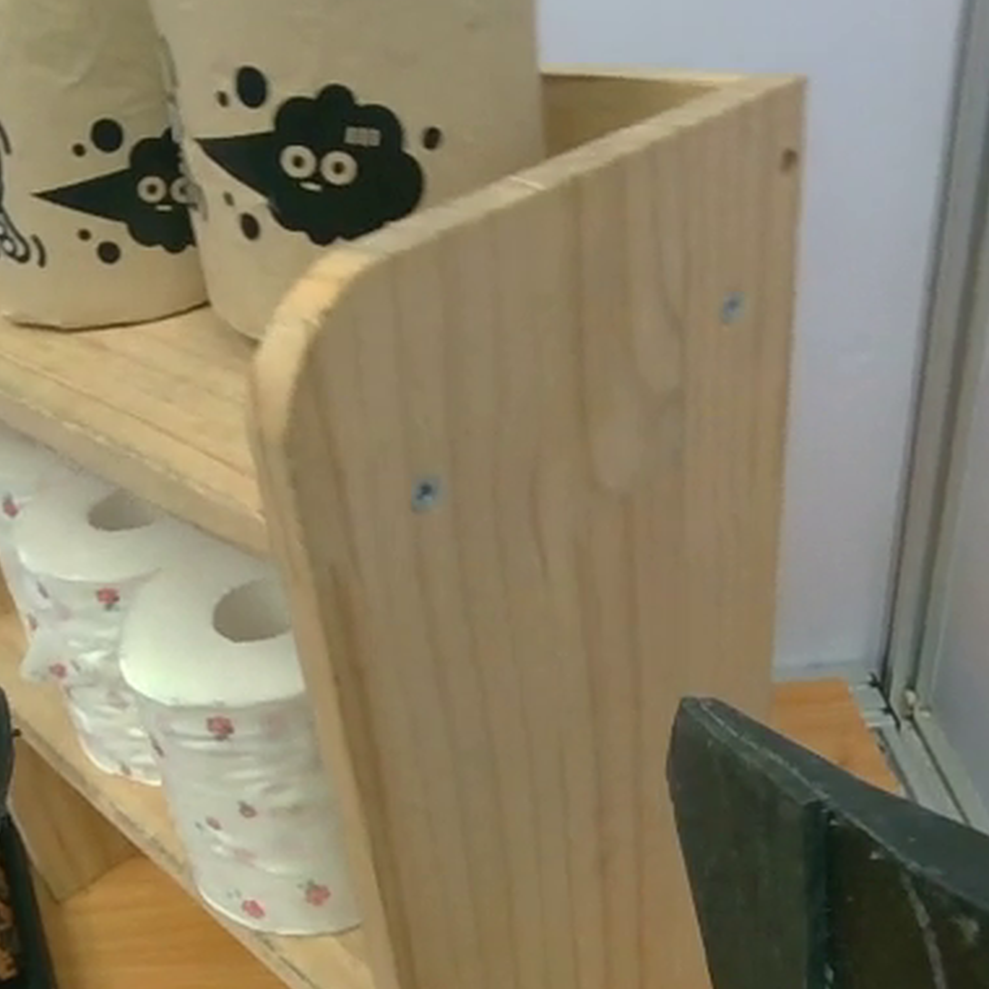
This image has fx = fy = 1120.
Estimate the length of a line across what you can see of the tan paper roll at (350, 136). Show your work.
Real size ≈ 9.5 cm
Endpoints: (184, 148), (540, 123)
Size in the image = √((540 - 184)² + (148 - 123)²) = 357 px
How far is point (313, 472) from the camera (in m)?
0.238
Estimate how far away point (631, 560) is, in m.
0.334
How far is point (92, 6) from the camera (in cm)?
31.5
